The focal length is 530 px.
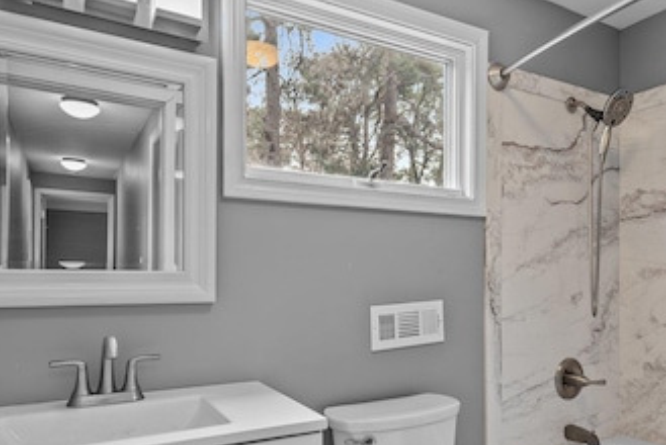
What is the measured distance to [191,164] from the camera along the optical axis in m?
1.58

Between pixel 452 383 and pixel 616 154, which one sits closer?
pixel 452 383

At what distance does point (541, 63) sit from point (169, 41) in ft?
4.89

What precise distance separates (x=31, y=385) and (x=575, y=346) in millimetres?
2003

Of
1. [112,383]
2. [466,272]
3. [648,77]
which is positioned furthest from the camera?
[648,77]

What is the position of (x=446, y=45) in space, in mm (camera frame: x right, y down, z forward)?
(441, -654, 2074)

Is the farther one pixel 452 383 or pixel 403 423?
pixel 452 383

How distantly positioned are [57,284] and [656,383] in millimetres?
2304

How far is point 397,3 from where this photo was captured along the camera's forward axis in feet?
6.44

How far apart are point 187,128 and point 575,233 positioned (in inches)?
65.4

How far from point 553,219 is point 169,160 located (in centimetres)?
155

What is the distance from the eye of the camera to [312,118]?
190 centimetres

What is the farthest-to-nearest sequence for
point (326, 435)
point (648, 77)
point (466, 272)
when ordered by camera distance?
1. point (648, 77)
2. point (466, 272)
3. point (326, 435)

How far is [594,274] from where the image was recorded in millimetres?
2230

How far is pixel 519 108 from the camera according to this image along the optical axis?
2185 millimetres

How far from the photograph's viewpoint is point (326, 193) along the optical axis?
1.77 metres

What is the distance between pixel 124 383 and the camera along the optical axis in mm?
1447

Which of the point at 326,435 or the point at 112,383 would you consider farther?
the point at 326,435

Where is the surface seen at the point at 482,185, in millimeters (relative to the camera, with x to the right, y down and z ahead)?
(588, -136, 2038)

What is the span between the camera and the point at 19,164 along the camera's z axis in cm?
145

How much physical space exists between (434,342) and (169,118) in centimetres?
114

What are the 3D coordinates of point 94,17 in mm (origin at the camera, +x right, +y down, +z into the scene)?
(-609, -521, 1550)

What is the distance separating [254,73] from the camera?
1.80 metres
